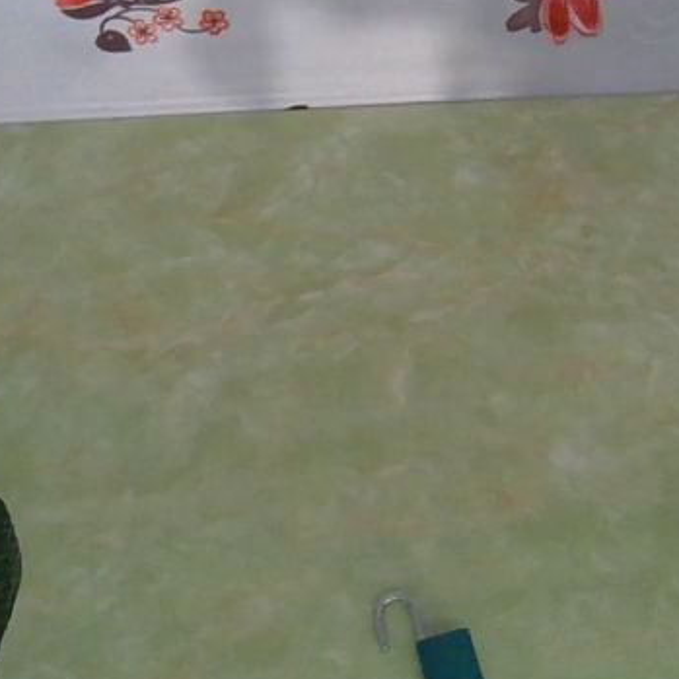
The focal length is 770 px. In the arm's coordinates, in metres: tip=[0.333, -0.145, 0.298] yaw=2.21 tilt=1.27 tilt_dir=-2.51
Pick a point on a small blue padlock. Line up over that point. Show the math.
Small blue padlock: at (448, 656)
Going straight down, the gripper lands: below the image
Offset right in the image ~ 0.033 m
Offset up in the image ~ 0.060 m
Image right, in the arm's axes = (cos(yaw), sin(yaw)) = (cos(2.21), sin(2.21)) = (-0.597, 0.803)
Image up, in the arm's axes = (-sin(yaw), cos(yaw)) = (-0.803, -0.597)
Move = offset right * image right + offset up * image up = 0.033 * (-0.597, 0.803) + 0.060 * (-0.803, -0.597) = (-0.068, -0.009) m
Goal = tip + move = (0.333, -0.145) + (-0.068, -0.009) = (0.265, -0.154) m
Length of the move = sqrt((-0.068)**2 + (-0.009)**2) = 0.069 m
Already lined up (within 0.02 m)? 0.069 >= 0.02, so no
